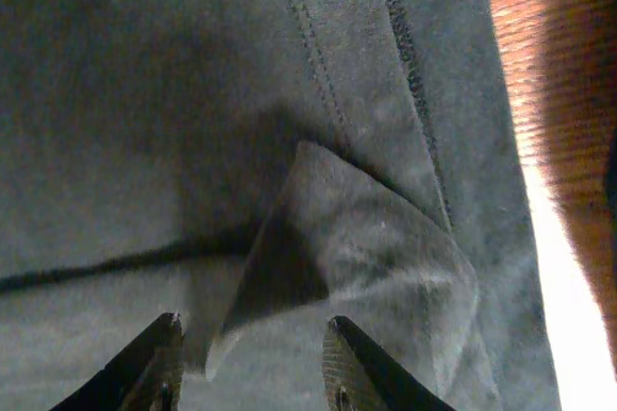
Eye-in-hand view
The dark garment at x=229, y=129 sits 6.7 centimeters from the gripper's fingertips.
